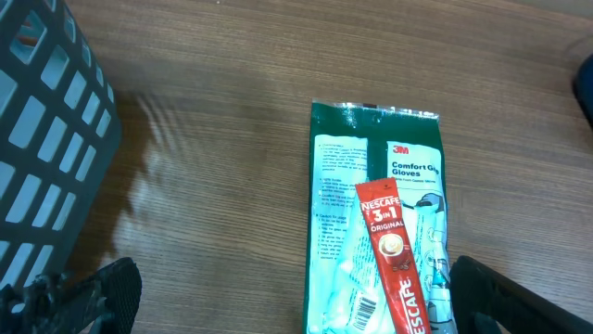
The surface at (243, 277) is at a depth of 25.4 centimeters.
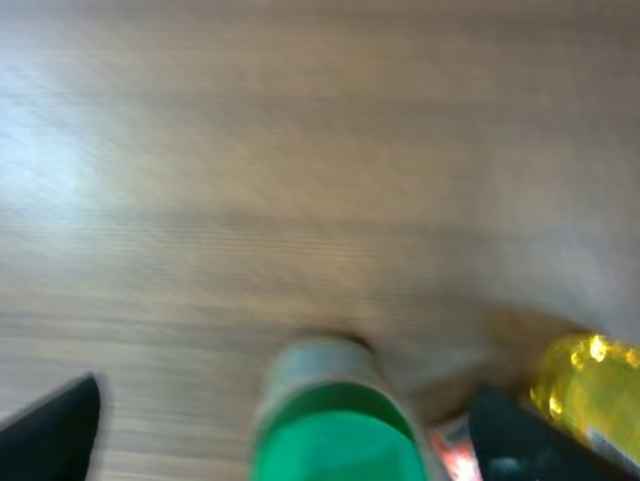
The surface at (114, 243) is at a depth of 22.6 centimeters.
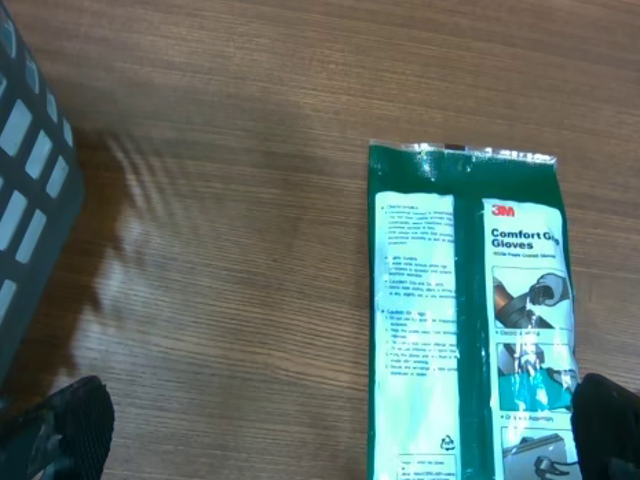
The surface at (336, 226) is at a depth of 29.5 centimeters.
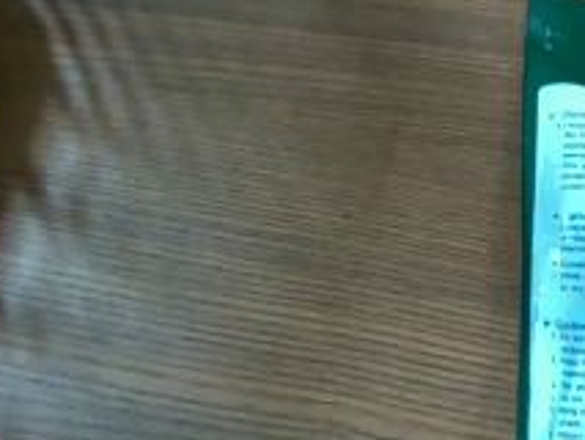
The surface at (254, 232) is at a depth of 28.7 centimeters.
